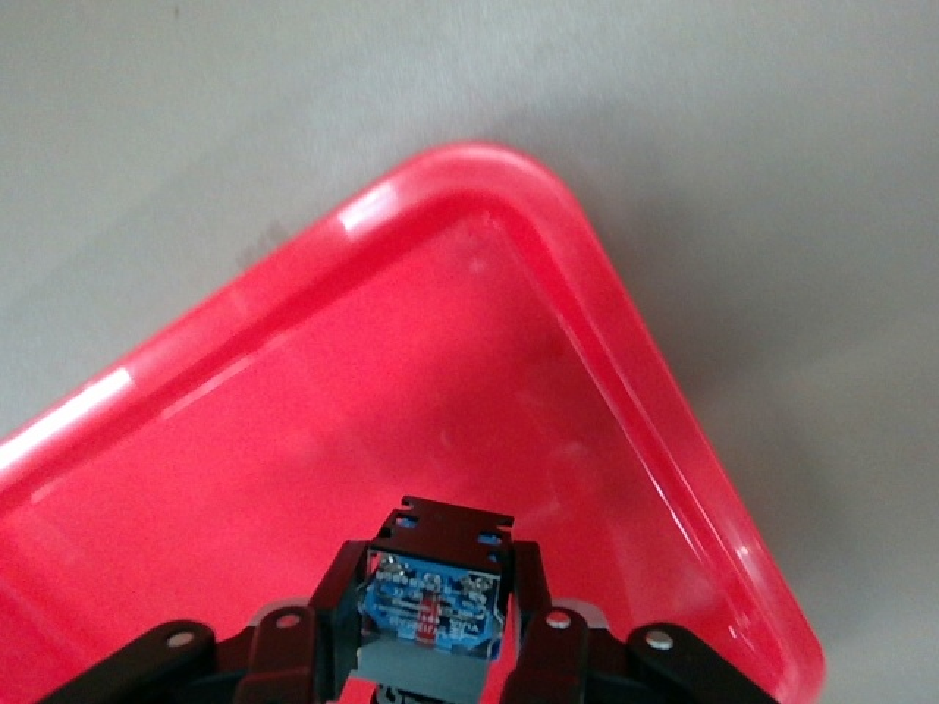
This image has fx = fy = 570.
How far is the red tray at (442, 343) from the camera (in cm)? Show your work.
True span ≈ 24.2 cm
Edges: (29, 424), (695, 423)
Span in the image = sqrt((695 - 29)^2 + (424 - 423)^2) = 666 px
Distance from the camera = focal length * true span / span in the image = 570 * 24.2 / 666 = 20.7 cm
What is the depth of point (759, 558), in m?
0.210
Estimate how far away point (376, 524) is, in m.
0.236
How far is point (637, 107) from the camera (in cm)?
18.0
